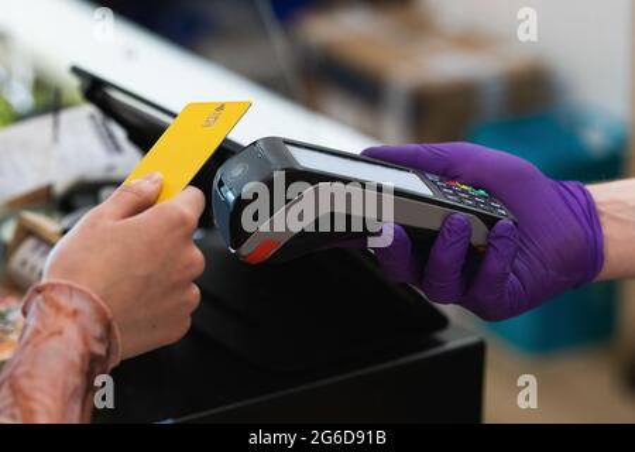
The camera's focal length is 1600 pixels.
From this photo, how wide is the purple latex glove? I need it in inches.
My estimate is 4 inches.
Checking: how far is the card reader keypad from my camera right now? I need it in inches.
It's about 35 inches away.
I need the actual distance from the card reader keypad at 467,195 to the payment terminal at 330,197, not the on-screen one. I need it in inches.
Somewhere around 4 inches.
